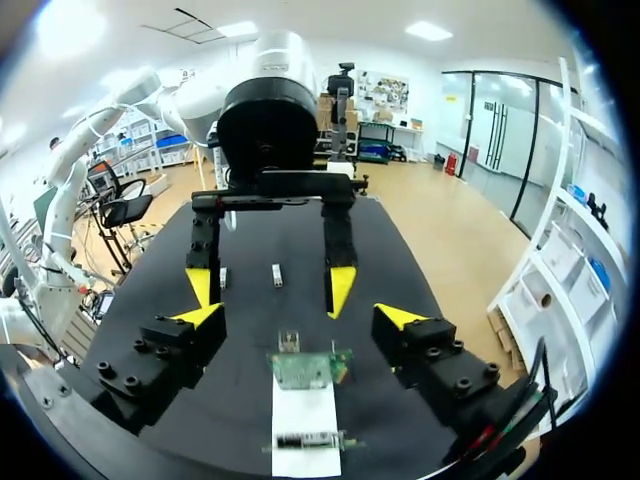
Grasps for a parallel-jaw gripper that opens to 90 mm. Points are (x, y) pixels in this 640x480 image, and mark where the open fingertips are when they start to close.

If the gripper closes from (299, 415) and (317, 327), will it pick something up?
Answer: No

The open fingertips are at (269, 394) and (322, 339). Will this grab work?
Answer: No

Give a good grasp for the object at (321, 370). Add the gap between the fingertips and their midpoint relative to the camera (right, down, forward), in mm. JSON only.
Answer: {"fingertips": [[260, 368], [355, 355]], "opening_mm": 85, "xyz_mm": [2, 113, 158]}

